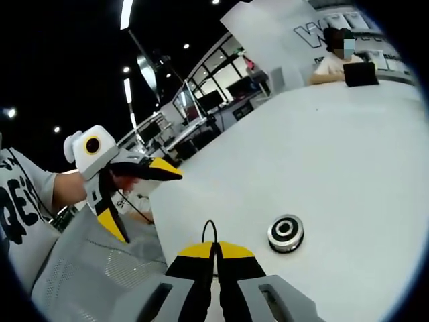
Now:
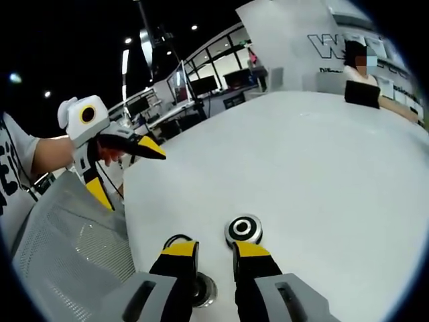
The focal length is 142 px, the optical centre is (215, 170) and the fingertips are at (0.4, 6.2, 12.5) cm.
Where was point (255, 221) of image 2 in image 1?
[296, 220]
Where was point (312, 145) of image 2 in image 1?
[329, 137]
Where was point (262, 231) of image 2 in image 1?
[303, 230]
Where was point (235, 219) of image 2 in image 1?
[277, 221]
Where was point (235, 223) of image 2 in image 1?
[277, 224]
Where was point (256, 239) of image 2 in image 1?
[297, 239]
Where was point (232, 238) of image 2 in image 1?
[275, 240]
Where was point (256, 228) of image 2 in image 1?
[298, 228]
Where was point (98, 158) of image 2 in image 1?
[116, 188]
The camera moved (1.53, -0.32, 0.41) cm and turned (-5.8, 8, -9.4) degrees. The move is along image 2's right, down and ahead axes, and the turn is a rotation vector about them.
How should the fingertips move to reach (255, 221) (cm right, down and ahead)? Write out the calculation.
Match in image 1: (296, 220)
Lens distortion: too large to triangulate
Depth ~ 14.5 cm
Right of the camera ~ 4.4 cm
Down from the camera ~ 5.5 cm
From the fingertips = (right, down, depth) - fingertips = (4.4, 5.5, 14.5) - (0.4, 6.2, 12.5) = (4.0, -0.7, 2.0) cm
Would the fingertips close on that exact spot? no
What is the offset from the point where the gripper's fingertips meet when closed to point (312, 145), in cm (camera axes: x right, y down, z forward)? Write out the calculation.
Match in image 1: (329, 137)
Lens distortion: too large to triangulate
Depth ~ 25.2 cm
Right of the camera ~ 21.0 cm
Down from the camera ~ -5.6 cm
From the fingertips = (right, down, depth) - fingertips = (21.0, -5.6, 25.2) - (0.4, 6.2, 12.5) = (20.6, -11.8, 12.7) cm
Would the fingertips close on that exact spot? no
